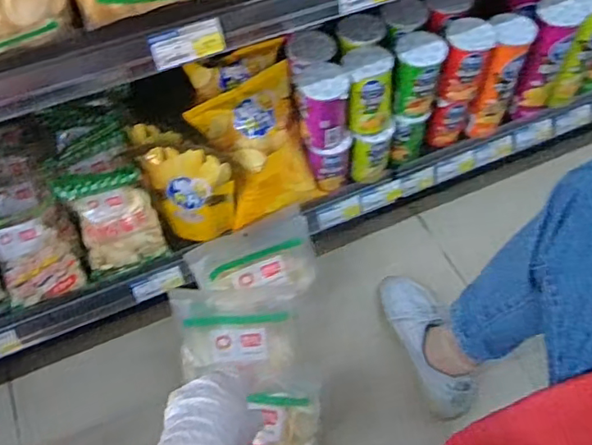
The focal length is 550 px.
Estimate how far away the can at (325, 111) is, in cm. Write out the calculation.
Edge pixels: (320, 63), (327, 148)
Actual size parallel to the image plane ≈ 12.6 cm
Size in the image = √((327 - 320)² + (148 - 63)²) = 85 px
Depth = focal length × actual size / size in the image = 550 × 12.6 / 85 = 81.5 cm
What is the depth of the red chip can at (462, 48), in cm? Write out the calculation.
Edge pixels: (473, 17), (463, 101)
Actual size parallel to the image plane ≈ 12.8 cm
Size in the image = √((473 - 463)² + (101 - 17)²) = 85 px
Depth = focal length × actual size / size in the image = 550 × 12.8 / 85 = 82.8 cm
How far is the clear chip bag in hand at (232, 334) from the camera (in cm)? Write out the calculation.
Edge pixels: (179, 332), (296, 332)
Actual size parallel to the image plane ≈ 16.9 cm
Size in the image = 296 - 179 = 117 px
Depth = focal length × actual size / size in the image = 550 × 16.9 / 117 = 79.4 cm
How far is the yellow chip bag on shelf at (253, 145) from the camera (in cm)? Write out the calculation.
Edge pixels: (247, 80), (301, 204)
Actual size parallel to the image plane ≈ 20.6 cm
Size in the image = √((301 - 247)² + (204 - 80)²) = 135 px
Depth = focal length × actual size / size in the image = 550 × 20.6 / 135 = 83.9 cm
